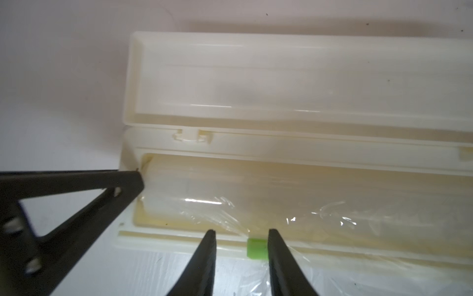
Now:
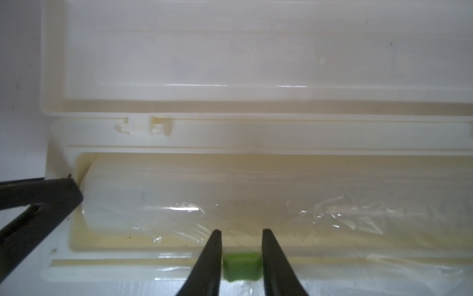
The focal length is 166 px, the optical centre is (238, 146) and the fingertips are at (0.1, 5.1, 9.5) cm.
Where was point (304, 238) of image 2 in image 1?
[311, 233]
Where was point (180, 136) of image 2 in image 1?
[218, 144]
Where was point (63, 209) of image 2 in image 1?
[132, 193]
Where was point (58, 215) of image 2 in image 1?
[130, 197]
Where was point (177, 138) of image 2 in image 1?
[215, 146]
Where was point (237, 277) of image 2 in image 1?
[258, 256]
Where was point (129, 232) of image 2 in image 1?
[176, 215]
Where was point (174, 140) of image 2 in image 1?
[213, 147]
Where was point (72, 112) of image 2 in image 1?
[141, 123]
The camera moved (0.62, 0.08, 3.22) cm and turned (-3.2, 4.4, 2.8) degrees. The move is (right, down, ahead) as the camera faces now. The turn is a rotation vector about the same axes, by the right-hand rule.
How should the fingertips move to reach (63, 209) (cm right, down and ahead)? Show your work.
Match in image 1: (132, 193)
Lens distortion: small
With the camera's turn undone = (132, 193) rotated by (3.2, -4.4, -2.8) degrees = (117, 191)
Shift in x = 117 − 63 = 54 px
Pixels from centre = 117 − 238 = -121 px
Depth = (focal length × move right − pixels from centre × move ahead) / shift = (166 × 0.62 − (-121) × 3.22) / 54 = (102.92 − (-389.62)) / 54 = 492.54 / 54 = 9.1 cm
Right of the camera ≈ -9.7 cm
Down from the camera ≈ 3.3 cm
Offset = (right, down, depth) − fingertips = (-9.7, 3.3, 9.1) − (0.1, 5.1, 9.5) = (-9.8, -1.8, -0.4) cm
Would the fingertips close on that exact spot? no
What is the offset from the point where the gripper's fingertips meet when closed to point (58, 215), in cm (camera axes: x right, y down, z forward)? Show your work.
Match in image 1: (130, 197)
Lens distortion: small
With the camera's turn undone = (130, 197) rotated by (3.2, -4.4, -2.8) degrees = (115, 195)
Shift in x = 115 − 58 = 57 px
Pixels from centre = 115 − 238 = -123 px
Depth = (focal length × move right − pixels from centre × move ahead) / shift = (166 × 0.62 − (-123) × 3.22) / 57 = (102.92 − (-396.06)) / 57 = 498.98 / 57 = 8.8 cm
Right of the camera ≈ -9.6 cm
Down from the camera ≈ 3.4 cm
Offset = (right, down, depth) − fingertips = (-9.6, 3.4, 8.8) − (0.1, 5.1, 9.5) = (-9.7, -1.7, -0.7) cm
Would the fingertips close on that exact spot? no
